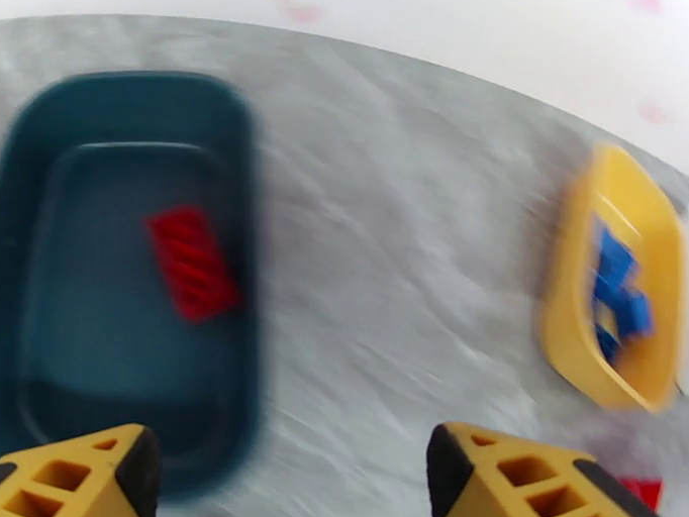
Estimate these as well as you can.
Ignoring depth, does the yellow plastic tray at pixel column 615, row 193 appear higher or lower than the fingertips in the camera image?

higher

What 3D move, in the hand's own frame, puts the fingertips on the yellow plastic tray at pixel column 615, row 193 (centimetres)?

34.6 to the right / 3.6 down / 27.8 forward

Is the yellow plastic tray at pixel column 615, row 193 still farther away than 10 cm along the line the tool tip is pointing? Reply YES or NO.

YES

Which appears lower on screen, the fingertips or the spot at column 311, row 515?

the spot at column 311, row 515

